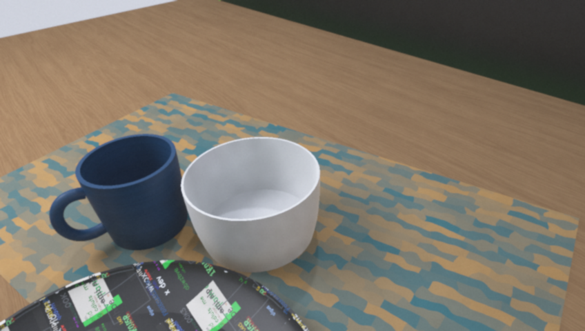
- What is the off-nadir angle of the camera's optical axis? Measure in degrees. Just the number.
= 55
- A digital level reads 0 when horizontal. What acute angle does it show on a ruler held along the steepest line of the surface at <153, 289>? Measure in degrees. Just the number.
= 22
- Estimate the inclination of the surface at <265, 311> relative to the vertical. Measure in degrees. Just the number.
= 63
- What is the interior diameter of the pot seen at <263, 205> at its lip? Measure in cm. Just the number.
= 10.8
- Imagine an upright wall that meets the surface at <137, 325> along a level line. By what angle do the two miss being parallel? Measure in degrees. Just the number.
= 90
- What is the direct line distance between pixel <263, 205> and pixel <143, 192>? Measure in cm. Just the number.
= 11.1
